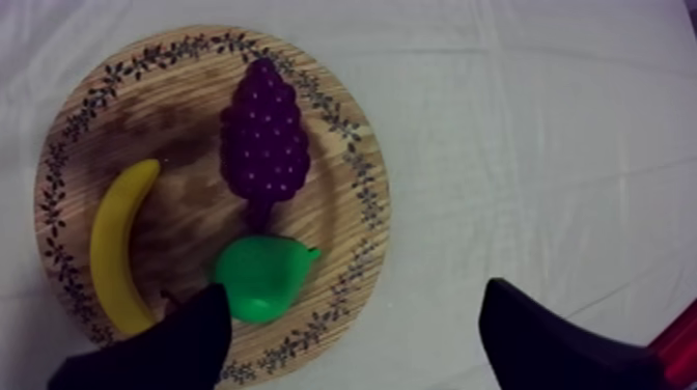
Estimate depth: the round wooden board at pixel x=82, y=135. Answer in centimetres. Number only.
29.2
Estimate depth: the green pear at pixel x=261, y=276. Answer in centimetres. Number only.
30.7
Estimate depth: the yellow banana at pixel x=115, y=244. Answer in centimetres. Number only.
27.9
Estimate depth: pixel x=268, y=56. Answer in centimetres. Number only.
34.4
Estimate depth: pixel x=602, y=161. Answer in centimetres. Number only.
48.8
Estimate depth: pixel x=522, y=288. Answer in centimetres. Number only.
43.5
i need the depth for pixel x=343, y=289
Answer in centimetres. Number only.
37.0
